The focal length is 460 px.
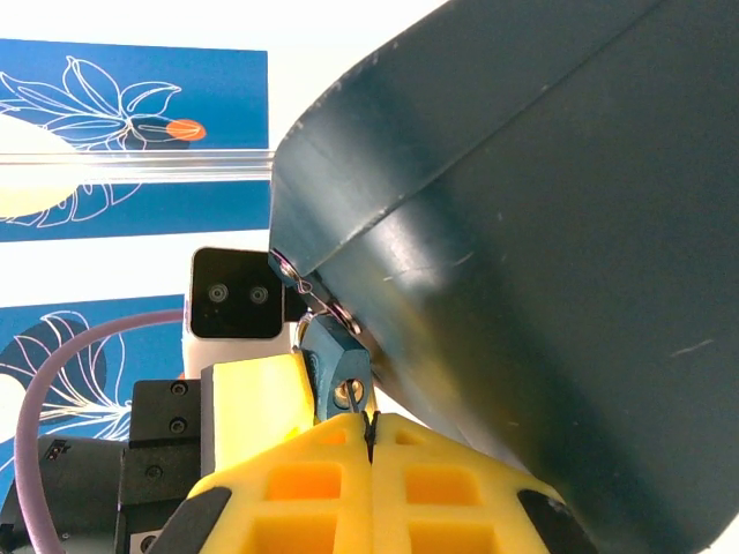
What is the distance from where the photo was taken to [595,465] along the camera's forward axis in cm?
6.8

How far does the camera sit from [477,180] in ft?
0.207

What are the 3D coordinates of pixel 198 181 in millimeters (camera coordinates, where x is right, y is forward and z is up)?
(-303, 809, 171)

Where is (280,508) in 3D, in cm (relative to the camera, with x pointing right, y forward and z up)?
(-1.2, 6.1, -3.1)

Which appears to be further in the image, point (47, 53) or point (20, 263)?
point (20, 263)

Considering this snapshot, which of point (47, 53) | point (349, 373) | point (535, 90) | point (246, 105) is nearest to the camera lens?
point (535, 90)

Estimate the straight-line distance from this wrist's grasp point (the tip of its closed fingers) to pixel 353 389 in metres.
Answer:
0.023

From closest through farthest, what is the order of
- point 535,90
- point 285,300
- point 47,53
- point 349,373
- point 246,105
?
point 535,90, point 349,373, point 285,300, point 47,53, point 246,105

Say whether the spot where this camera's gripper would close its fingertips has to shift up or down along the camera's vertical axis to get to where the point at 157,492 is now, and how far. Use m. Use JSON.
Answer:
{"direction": "down", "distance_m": 0.043}

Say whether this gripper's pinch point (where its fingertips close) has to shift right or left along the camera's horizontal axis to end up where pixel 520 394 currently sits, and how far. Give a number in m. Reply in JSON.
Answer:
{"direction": "right", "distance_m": 0.022}

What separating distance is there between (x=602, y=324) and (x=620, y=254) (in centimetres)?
1.1

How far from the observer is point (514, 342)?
68mm

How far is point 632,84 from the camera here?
2.24 inches

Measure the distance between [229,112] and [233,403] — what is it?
26.10 inches

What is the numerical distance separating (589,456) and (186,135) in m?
0.792

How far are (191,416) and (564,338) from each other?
0.152 meters

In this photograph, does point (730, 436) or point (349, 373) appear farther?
point (349, 373)

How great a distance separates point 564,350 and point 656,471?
2.4cm

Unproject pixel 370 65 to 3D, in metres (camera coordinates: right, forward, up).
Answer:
(0.000, 0.062, 0.029)

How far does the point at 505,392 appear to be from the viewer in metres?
0.071

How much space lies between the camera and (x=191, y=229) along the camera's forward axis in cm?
78.6

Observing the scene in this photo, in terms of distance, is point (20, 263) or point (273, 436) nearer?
point (273, 436)

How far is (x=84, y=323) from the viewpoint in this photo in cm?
71.5

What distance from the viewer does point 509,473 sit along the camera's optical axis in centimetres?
6.8

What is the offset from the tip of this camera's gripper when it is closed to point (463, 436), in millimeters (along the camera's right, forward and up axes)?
(18, -4, 2)

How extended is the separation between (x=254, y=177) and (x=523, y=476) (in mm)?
820

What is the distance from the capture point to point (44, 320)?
0.705 metres
